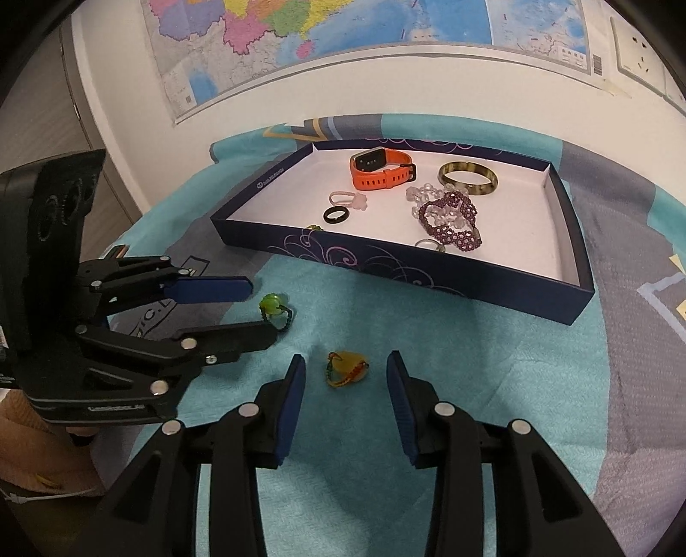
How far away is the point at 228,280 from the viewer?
159 mm

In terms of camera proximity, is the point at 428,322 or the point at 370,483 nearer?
the point at 370,483

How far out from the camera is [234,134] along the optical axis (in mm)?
474

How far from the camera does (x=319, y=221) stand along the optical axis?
223 mm

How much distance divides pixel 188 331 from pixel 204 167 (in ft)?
2.367

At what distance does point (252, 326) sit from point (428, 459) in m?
0.101

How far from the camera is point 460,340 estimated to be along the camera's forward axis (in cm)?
12.9

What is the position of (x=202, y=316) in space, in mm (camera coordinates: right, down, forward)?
(-110, 16, 180)

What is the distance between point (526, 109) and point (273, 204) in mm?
339

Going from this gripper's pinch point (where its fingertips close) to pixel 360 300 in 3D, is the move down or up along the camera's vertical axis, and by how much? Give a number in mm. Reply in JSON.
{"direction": "up", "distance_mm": 34}

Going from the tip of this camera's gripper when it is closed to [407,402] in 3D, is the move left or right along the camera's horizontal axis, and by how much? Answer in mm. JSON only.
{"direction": "right", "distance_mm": 20}

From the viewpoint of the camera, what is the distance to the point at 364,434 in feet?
0.359

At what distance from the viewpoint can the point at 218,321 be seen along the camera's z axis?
0.173 m

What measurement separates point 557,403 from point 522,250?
11.3 centimetres

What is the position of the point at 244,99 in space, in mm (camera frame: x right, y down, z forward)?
(-205, -398, 392)

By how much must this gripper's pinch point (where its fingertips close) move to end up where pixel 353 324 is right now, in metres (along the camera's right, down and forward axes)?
(0.003, -0.020, 0.021)

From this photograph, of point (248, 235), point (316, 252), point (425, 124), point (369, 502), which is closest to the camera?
point (369, 502)

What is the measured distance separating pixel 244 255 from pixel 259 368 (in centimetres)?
11.5

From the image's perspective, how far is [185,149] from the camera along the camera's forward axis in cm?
58.7

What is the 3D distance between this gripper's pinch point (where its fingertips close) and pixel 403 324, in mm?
40

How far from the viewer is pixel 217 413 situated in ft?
0.416

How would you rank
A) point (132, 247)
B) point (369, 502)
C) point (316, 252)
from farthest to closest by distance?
point (132, 247) > point (316, 252) > point (369, 502)

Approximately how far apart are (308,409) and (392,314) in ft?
0.231

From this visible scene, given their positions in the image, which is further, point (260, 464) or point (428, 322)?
point (428, 322)

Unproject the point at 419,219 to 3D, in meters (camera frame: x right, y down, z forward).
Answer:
(0.057, -0.059, 0.191)

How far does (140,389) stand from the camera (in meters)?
0.071

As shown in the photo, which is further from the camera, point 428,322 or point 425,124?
point 425,124
